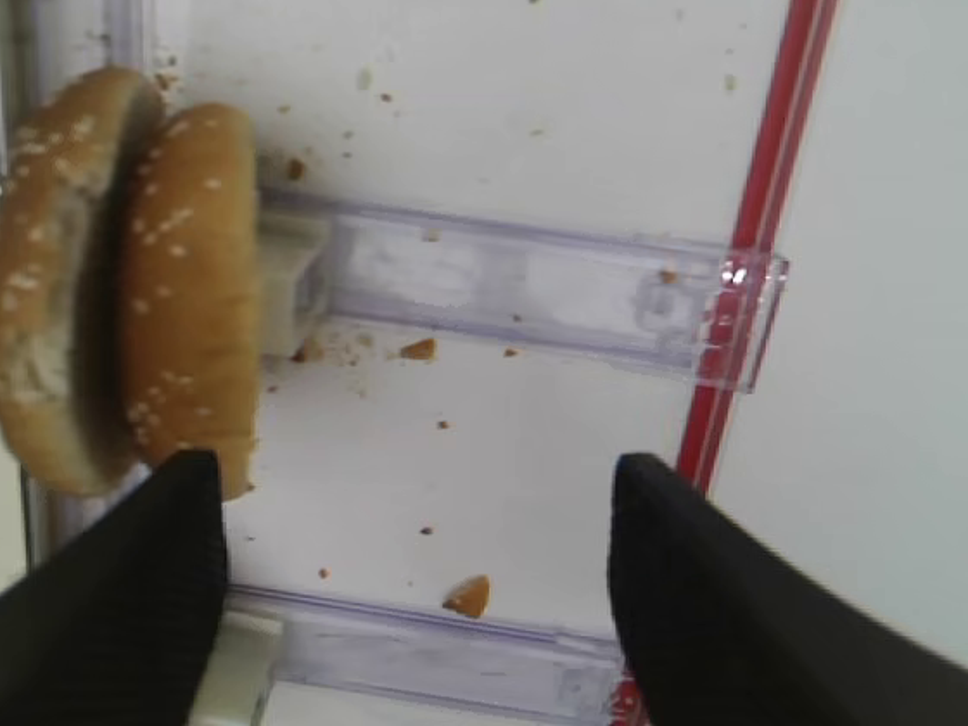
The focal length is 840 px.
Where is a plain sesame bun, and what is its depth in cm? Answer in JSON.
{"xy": [47, 294], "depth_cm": 14.0}
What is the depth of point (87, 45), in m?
0.215
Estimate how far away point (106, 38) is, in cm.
21.4
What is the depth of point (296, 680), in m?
0.281
